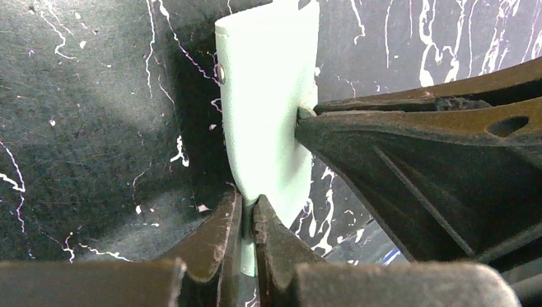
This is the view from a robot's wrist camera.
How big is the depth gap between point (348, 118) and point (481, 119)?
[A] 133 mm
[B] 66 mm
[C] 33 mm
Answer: C
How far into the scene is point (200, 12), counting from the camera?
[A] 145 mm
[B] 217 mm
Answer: A
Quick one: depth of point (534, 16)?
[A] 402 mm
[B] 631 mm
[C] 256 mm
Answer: A
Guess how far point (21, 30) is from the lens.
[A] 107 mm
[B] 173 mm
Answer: A
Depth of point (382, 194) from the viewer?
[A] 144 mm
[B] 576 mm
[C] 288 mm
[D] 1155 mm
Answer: A
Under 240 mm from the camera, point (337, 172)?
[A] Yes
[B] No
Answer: A
